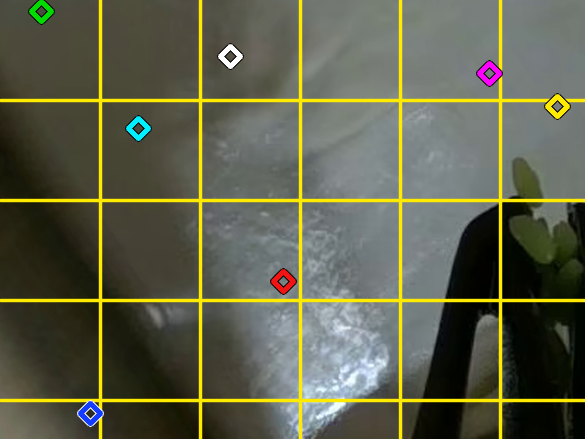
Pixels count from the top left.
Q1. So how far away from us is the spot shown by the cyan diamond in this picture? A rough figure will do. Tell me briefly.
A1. About 0.49 m.

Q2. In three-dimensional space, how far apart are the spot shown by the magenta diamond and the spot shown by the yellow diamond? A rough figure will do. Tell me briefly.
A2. Roughly 0.04 m in a straight line.

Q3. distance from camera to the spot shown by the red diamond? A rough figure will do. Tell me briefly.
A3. 0.49 m from the camera.

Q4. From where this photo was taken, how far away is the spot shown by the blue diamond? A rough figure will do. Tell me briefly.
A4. Somewhere near 0.32 m.

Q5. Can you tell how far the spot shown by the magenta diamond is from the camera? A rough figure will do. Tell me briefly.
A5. 0.51 m from the camera.

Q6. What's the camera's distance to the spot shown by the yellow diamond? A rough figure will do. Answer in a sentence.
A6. That's 0.51 m.

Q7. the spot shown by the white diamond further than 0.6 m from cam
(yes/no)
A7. No.

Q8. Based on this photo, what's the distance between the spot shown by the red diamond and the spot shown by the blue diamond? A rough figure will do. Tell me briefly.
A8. Just about 0.19 m.

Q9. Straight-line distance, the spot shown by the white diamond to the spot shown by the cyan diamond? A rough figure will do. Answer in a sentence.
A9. I get 0.06 m.

